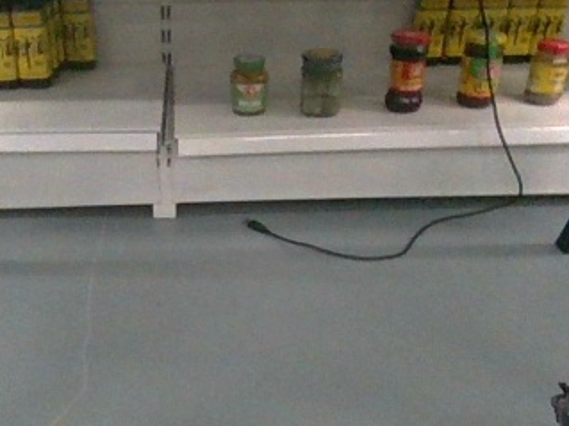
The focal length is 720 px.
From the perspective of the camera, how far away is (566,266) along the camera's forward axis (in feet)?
4.010

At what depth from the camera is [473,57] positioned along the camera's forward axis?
130.8cm

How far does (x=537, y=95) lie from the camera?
1.361m

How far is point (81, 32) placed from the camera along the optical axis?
56.14 inches

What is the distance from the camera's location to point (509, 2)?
60.10 inches

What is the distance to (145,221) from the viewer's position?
4.161 ft

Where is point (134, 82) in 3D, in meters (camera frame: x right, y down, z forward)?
(-0.299, -0.258, 1.403)

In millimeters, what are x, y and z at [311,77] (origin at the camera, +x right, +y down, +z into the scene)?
(41, -233, 1258)

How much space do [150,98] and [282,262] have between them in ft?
1.368

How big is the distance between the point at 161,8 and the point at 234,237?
547 millimetres

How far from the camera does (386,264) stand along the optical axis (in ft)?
3.917

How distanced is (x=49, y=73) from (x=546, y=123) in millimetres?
908

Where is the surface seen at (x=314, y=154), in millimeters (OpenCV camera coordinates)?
(47, -101, 1250)

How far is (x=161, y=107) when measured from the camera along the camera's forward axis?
1.294 metres

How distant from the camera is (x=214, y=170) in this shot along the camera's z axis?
123.8 cm
